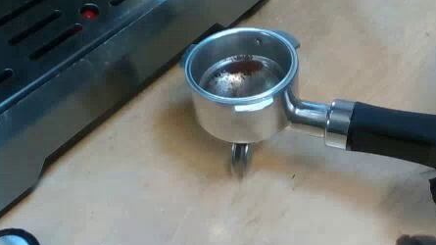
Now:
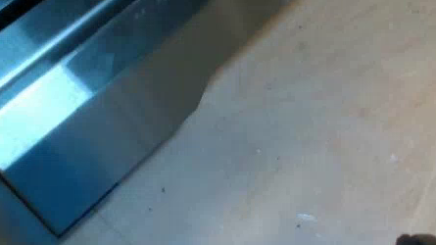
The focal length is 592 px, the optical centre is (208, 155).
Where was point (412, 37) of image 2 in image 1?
[179, 142]
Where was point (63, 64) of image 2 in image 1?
out of view
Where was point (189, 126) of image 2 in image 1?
[37, 196]
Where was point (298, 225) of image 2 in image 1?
out of view
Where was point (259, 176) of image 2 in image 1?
[79, 223]
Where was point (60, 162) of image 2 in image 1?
out of view
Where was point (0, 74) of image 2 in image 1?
out of view
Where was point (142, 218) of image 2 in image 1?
out of view
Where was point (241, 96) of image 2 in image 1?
[71, 178]
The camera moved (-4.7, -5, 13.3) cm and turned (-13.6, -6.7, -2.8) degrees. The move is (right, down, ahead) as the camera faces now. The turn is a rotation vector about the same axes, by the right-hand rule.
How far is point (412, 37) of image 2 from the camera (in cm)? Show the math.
Same point in image 1: (179, 142)
Lens distortion: small
Without the rotation = (179, 142) rotated by (13.6, 6.7, 2.8) degrees = (253, -2)
Shift in x = 253 - 412 = -159 px
Pixels from centre = 253 - 208 = 45 px
Depth = (focal length · move right - pixels from centre · move ahead) / shift = (592 · (-4.7) - 45 · 13.3) / (-159) = (-2782.4 - 598.5) / (-159) = -3380.9 / (-159) = 21.3 cm
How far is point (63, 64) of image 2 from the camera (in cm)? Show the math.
Same point in image 1: out of view, so can't triangulate
Depth ≈ 14.1 cm
